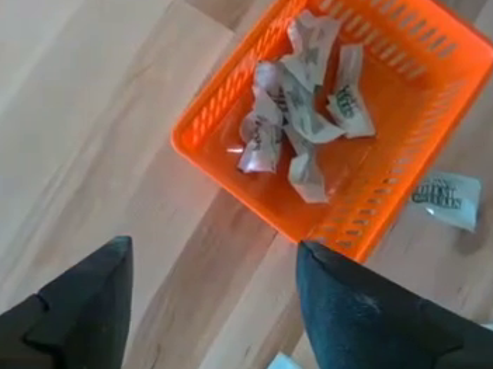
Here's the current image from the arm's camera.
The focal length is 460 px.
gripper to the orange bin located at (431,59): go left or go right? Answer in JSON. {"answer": "right"}
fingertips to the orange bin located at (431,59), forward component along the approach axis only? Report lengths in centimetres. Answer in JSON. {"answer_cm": 18.1}
